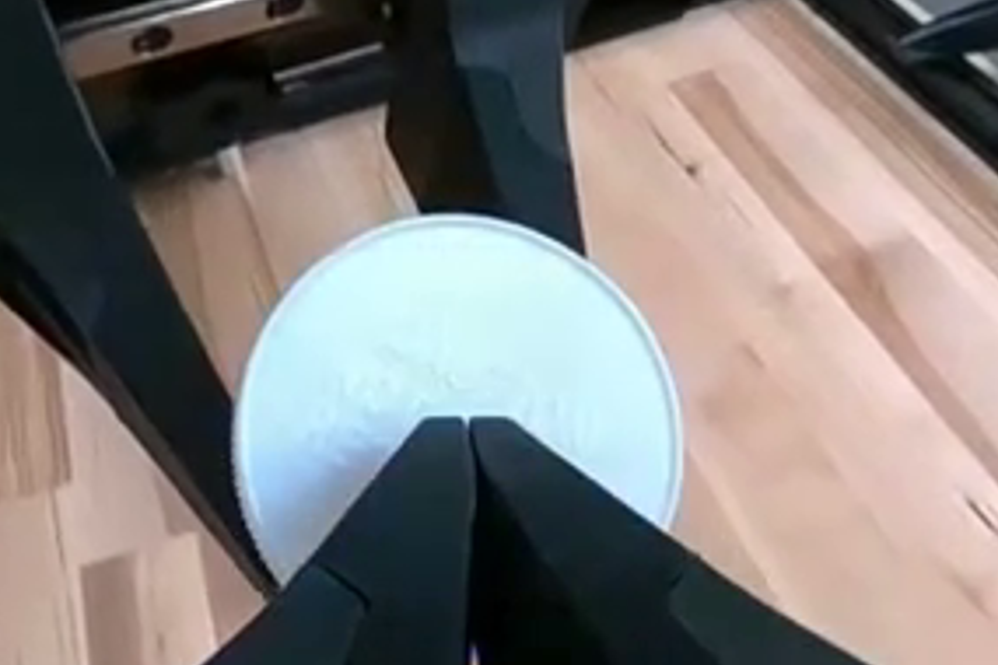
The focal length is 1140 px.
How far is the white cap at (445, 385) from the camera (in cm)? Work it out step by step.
True size ≈ 4.5 cm
Edges: (237, 414), (664, 356)
Apparent size = √((664 − 237)² + (414 − 356)²) = 431 px
Distance from the camera = focal length × true size ÷ apparent size = 1140 × 4.5 ÷ 431 = 11.9 cm
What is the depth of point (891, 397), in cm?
41.2
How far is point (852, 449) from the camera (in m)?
0.399
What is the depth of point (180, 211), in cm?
55.0
